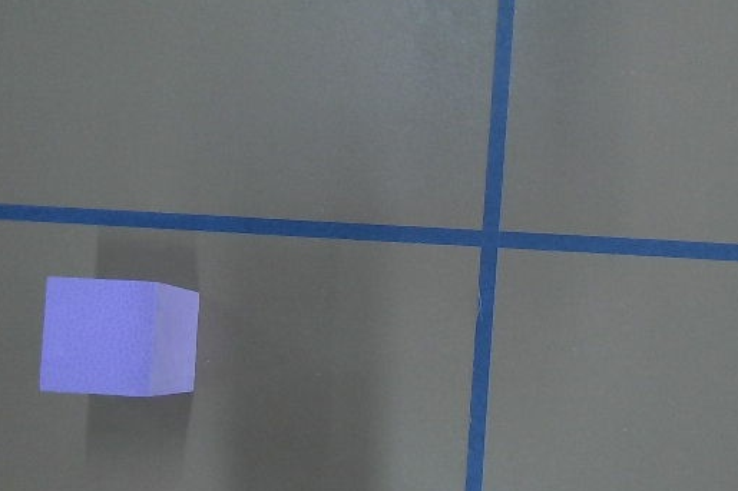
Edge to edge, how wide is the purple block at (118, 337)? 81 millimetres
